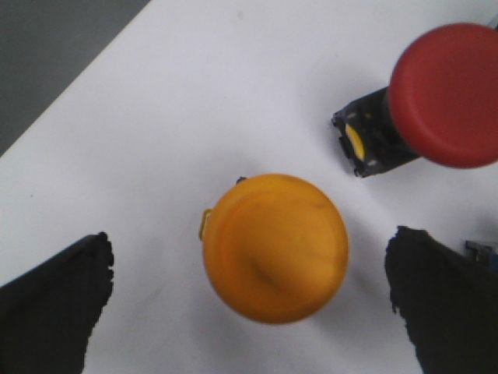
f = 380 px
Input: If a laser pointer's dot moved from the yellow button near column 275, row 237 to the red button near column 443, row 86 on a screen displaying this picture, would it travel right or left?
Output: right
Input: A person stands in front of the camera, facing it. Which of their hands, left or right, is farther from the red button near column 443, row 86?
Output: right
